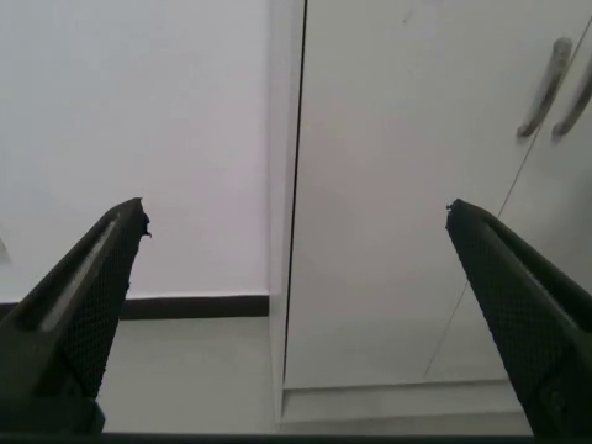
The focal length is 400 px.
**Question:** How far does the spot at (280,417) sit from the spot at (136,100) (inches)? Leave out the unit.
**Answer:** 22.7

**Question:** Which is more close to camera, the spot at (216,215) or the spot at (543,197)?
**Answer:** spot at (543,197)

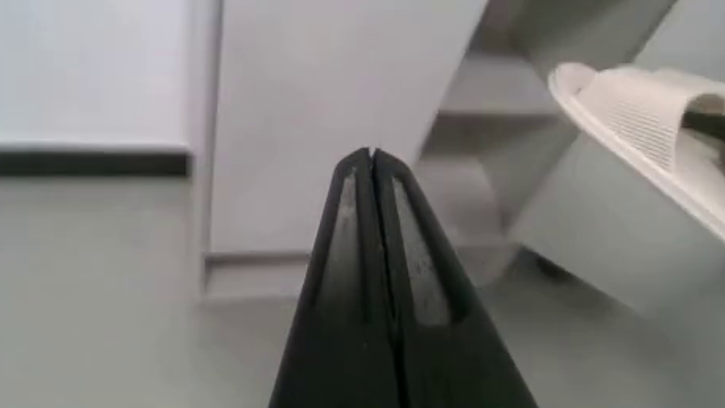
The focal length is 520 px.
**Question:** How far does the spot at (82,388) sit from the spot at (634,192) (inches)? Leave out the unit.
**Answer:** 28.0

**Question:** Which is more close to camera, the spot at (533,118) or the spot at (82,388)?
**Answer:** spot at (82,388)

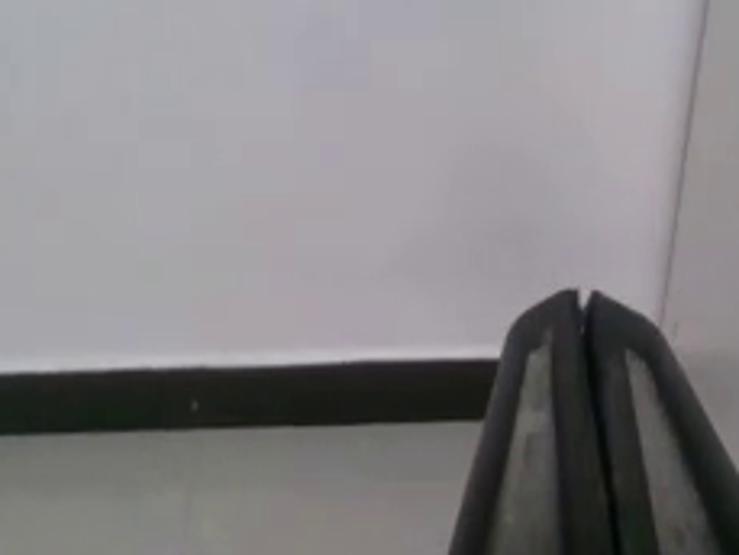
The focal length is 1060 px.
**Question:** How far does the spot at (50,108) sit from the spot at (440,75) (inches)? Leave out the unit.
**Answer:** 9.2

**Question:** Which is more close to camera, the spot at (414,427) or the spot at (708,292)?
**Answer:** spot at (708,292)

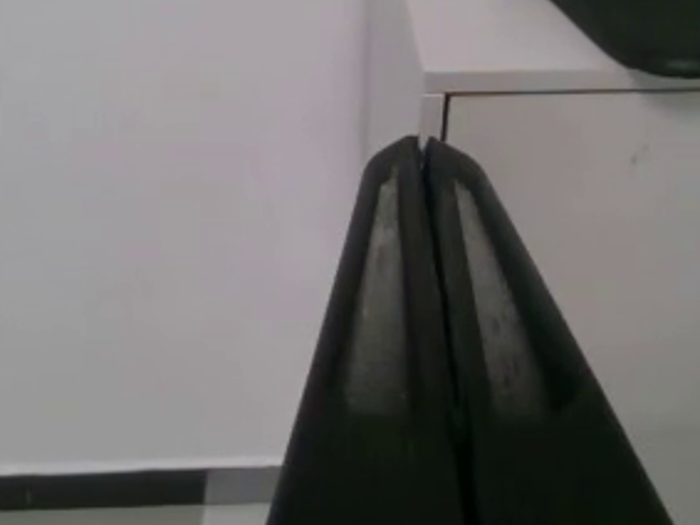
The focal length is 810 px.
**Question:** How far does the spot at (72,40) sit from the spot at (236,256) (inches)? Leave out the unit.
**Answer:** 8.5

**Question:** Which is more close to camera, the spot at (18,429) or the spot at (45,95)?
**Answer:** spot at (45,95)

